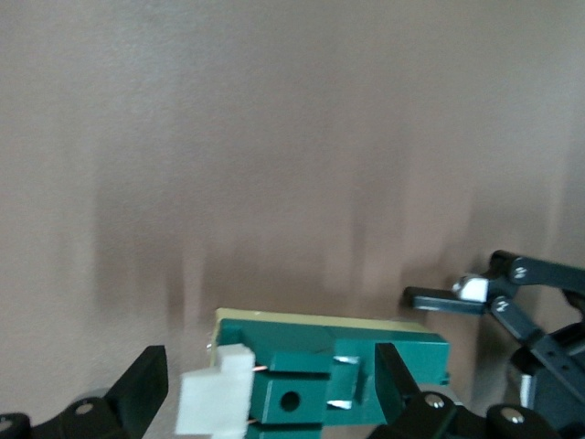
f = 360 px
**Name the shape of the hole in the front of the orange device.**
Round, but the device is green.

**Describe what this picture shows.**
A green device with a white piece on its front sits on a plain greyish surface near black gripper fingers, with a black jointed mechanism at the right.

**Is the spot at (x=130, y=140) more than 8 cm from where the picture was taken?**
Yep

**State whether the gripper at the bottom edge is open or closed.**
The gripper is open, with its black fingers spread apart.

